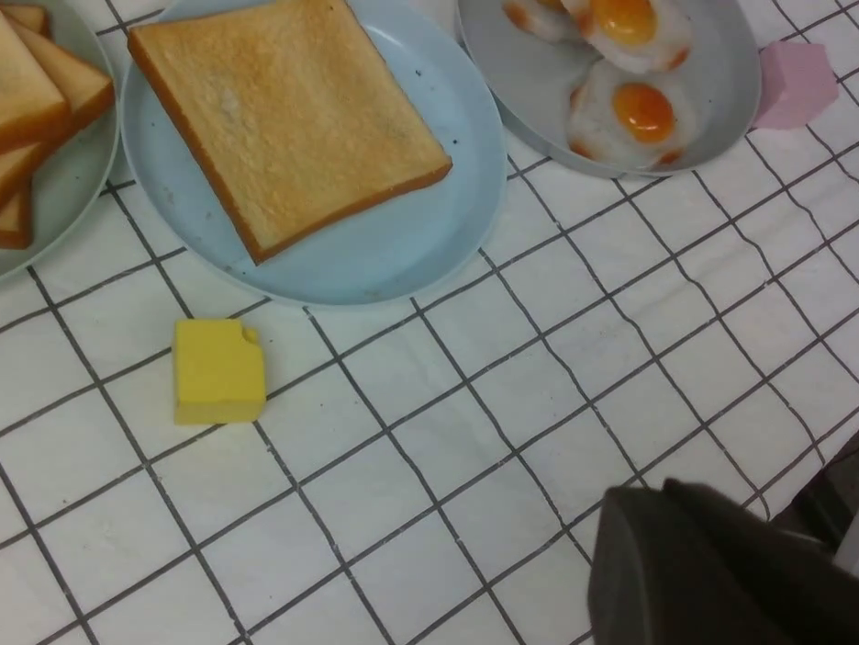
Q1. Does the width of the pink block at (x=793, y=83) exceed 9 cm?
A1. nope

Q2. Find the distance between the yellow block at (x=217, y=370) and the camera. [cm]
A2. I'd say 32.5 cm.

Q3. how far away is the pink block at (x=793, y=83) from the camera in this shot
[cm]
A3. Looks like 46.3 cm.

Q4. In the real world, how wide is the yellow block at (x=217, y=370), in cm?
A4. About 3.6 cm.

